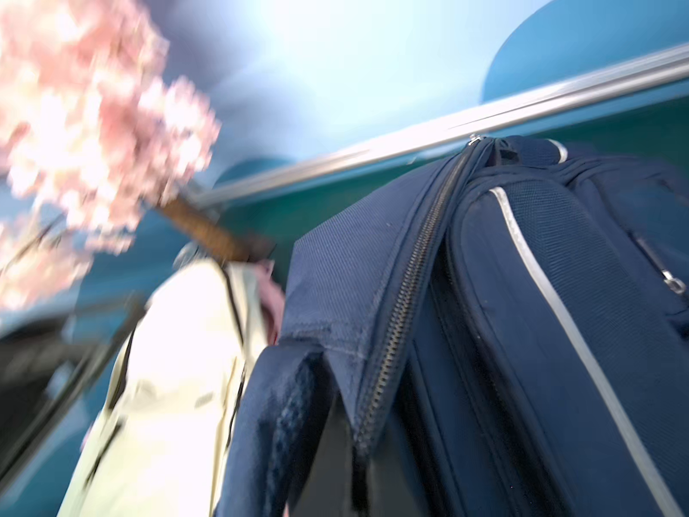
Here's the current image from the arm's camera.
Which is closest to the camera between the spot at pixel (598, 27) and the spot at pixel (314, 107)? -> the spot at pixel (598, 27)
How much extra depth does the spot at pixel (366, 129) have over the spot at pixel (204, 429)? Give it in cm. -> about 19.0 cm
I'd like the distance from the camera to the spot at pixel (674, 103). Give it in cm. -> about 43.2 cm
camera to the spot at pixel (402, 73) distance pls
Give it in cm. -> about 48.9 cm
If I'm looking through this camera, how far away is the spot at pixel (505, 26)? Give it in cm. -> about 41.1 cm
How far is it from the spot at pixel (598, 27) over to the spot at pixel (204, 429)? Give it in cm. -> about 74.7 cm
